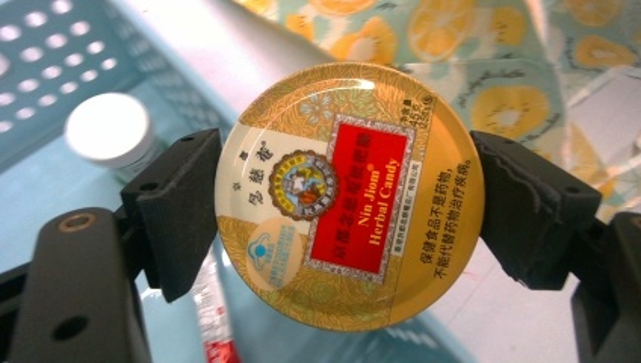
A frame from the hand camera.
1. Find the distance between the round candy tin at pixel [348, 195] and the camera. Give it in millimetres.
78 mm.
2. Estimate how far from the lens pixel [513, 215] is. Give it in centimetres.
7.4 cm.
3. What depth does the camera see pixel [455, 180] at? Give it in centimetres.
7.8 cm.
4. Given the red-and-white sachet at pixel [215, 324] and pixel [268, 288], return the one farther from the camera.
The red-and-white sachet at pixel [215, 324].
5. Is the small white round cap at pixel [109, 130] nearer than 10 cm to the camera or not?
No.
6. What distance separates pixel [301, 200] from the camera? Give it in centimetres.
7.9 cm.
